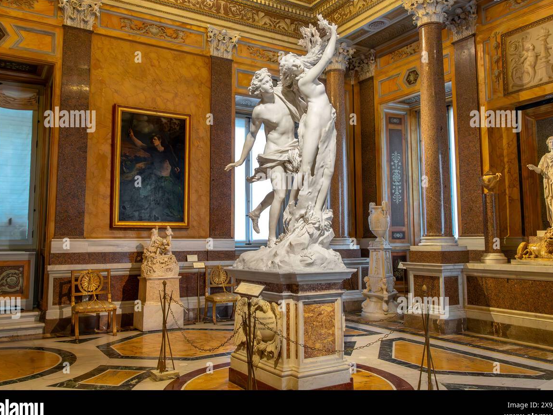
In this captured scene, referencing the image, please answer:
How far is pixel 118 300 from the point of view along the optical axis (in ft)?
26.4

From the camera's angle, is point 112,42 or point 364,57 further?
point 364,57

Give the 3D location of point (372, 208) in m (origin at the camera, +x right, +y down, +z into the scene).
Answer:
(1.86, 0.02, 8.86)

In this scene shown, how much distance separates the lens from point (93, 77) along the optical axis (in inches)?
325

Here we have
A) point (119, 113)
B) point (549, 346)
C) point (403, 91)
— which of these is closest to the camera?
point (549, 346)

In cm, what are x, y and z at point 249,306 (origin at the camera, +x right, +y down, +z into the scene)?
(-20, 73, 339)

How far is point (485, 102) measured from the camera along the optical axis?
27.8 ft

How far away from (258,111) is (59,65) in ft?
16.6

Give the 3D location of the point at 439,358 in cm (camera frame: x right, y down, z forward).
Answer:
(196, 182, 549)

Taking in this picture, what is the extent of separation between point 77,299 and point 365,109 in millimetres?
7547

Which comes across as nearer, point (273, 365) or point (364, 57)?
point (273, 365)

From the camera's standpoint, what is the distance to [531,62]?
7778mm

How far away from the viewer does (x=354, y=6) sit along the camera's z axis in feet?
31.7

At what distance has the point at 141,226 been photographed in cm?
845

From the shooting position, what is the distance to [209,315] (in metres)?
8.80

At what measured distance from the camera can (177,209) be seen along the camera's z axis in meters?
8.81

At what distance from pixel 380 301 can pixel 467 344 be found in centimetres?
231

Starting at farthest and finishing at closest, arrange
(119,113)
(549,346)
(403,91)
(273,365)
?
(403,91)
(119,113)
(549,346)
(273,365)

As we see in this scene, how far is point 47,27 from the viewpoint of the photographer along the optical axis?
7893 millimetres

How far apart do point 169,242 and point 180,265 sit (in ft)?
2.66

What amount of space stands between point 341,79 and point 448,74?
224 cm

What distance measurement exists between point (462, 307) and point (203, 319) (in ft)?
14.7

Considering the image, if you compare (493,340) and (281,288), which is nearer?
(281,288)
